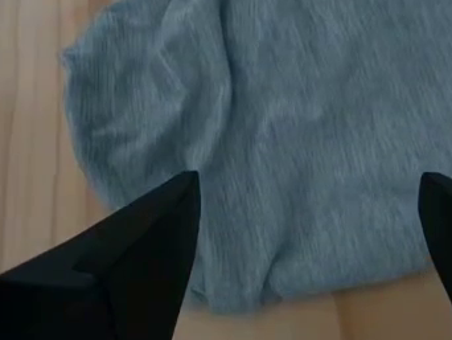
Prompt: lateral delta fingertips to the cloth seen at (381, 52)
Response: right by 4.8cm

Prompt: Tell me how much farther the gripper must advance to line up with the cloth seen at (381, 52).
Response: 14.8cm

